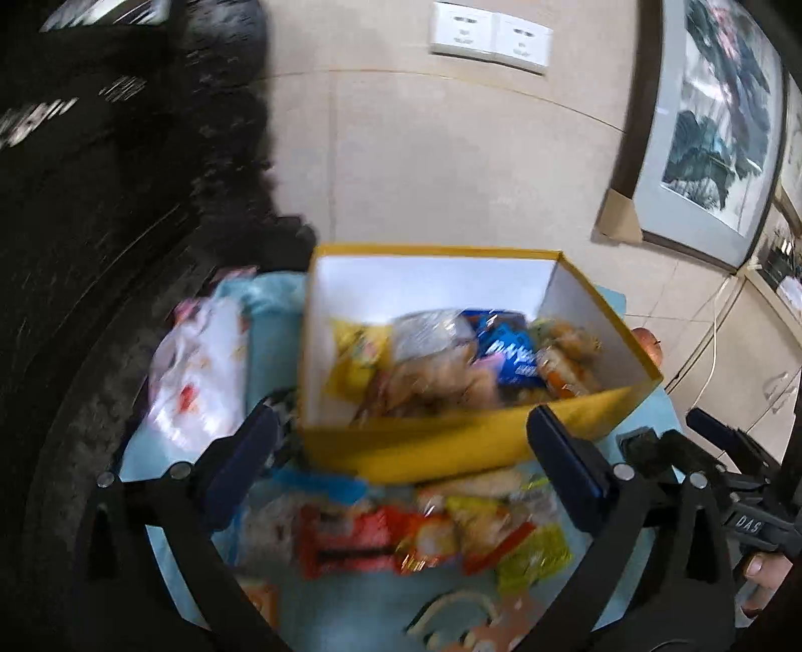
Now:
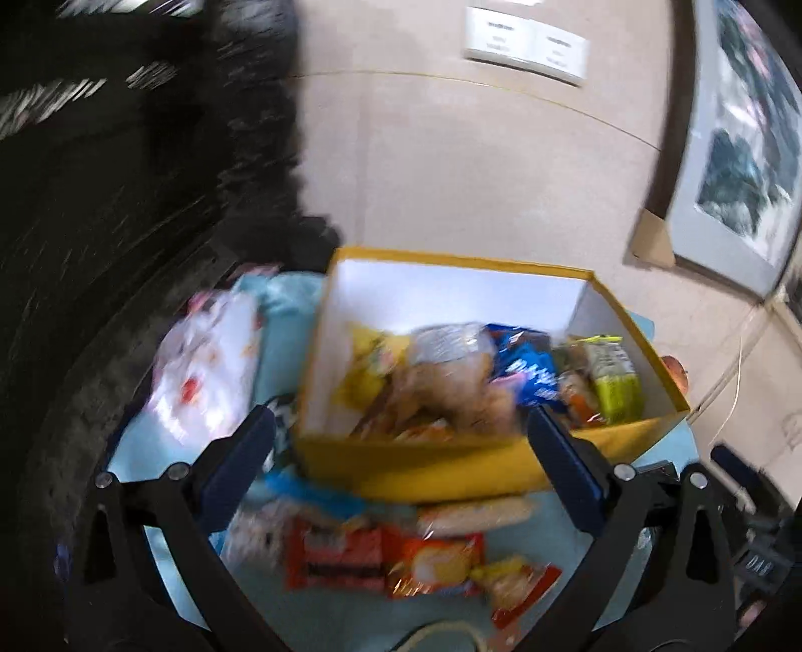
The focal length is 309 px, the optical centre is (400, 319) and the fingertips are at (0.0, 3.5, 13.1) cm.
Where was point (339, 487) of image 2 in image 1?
[342, 474]
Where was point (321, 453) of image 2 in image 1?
[324, 444]
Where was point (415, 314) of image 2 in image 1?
[394, 304]
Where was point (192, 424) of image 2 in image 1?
[193, 430]
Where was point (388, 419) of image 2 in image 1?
[382, 406]
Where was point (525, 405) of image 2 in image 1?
[506, 384]
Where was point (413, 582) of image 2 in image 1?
[418, 557]
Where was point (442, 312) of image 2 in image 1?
[419, 300]
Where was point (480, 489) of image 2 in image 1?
[472, 464]
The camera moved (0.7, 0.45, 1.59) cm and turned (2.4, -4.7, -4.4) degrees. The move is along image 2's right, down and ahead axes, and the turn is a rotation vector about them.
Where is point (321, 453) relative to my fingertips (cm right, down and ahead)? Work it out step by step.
In image 1: (324, 444)
Lens distortion: small
With the camera's turn undone = (324, 444) rotated by (-2.4, 4.7, 4.4) degrees = (340, 452)
Shift in x = 340 − 321 = 19 px
Pixels from centre = 340 − 400 = -60 px
Depth = (focal length × move right − pixels from centre × move ahead) / shift = (309 × 0.7 − (-60) × 1.59) / 19 = (216.3 − (-95.4)) / 19 = 311.7 / 19 = 16.4 cm
Right of the camera ≈ -4.6 cm
Down from the camera ≈ 7.8 cm
From the fingertips = (right, down, depth) − fingertips = (-4.6, 7.8, 16.4) − (0.0, 3.5, 13.1) = (-4.6, 4.3, 3.3) cm
Between the fingers? no
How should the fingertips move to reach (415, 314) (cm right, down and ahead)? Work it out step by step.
In image 1: (394, 304)
Lens distortion: small
With the camera's turn undone = (394, 304) rotated by (-2.4, 4.7, 4.4) degrees = (420, 317)
Shift in x = 420 − 415 = 5 px, too small to triangulate
Depth ≈ 38.2 cm
Right of the camera = (x − centre x) × depth / focal length = (415 − 400) × 38.2 / 309 = 1.9 cm
Down from the camera = (y − centre y) × depth / focal length = (314 − 319) × 38.2 / 309 = -0.6 cm
From the fingertips = (right, down, depth) − fingertips = (1.9, -0.6, 38.2) − (0.0, 3.5, 13.1) = (1.9, -4.1, 25.1) cm
Between the fingers? no
